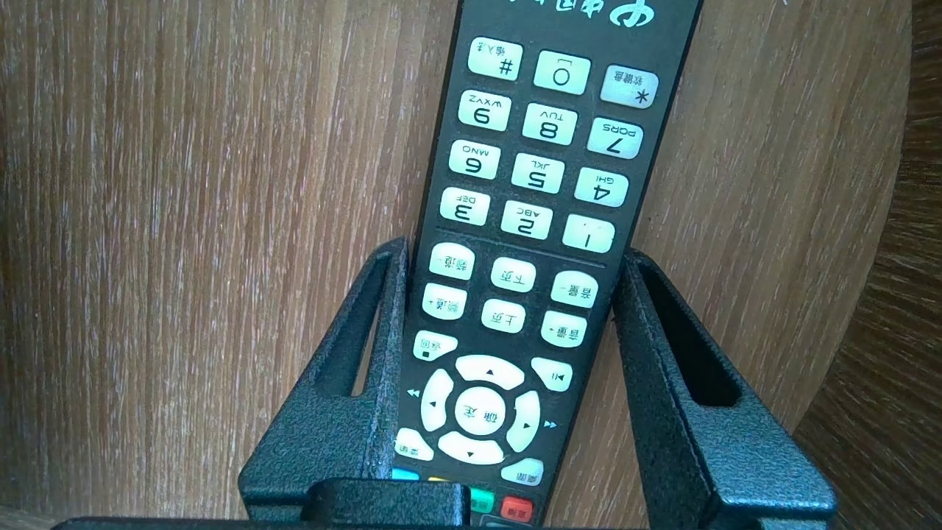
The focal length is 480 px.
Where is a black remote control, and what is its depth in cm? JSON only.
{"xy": [564, 68], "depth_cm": 10.2}
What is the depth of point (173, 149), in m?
0.132
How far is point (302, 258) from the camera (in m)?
0.137
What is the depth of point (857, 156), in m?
0.120
